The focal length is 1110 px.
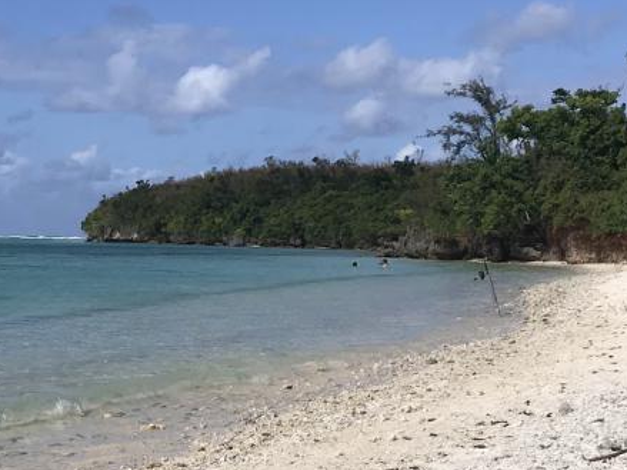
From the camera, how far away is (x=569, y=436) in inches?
394

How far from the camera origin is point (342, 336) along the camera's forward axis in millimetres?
26585

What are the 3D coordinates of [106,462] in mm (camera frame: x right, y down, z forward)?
(-2217, 2430, 11569)

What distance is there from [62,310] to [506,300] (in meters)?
15.1

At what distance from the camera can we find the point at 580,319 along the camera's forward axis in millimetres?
26480

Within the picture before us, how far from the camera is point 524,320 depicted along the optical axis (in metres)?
29.3

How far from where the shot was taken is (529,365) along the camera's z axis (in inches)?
682

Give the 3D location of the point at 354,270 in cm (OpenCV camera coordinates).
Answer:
(247, 233, 7088)

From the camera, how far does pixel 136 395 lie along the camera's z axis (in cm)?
1641

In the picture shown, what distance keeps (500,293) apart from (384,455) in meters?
34.4

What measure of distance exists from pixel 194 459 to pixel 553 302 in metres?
25.1

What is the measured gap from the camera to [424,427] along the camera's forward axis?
458 inches

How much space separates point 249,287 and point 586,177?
3430 cm

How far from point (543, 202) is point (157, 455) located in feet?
225

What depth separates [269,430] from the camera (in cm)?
1280

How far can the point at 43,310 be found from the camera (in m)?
34.2

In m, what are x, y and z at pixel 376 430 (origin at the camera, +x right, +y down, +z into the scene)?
(0.65, 2.08, 11.77)

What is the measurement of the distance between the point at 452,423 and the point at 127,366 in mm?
9384
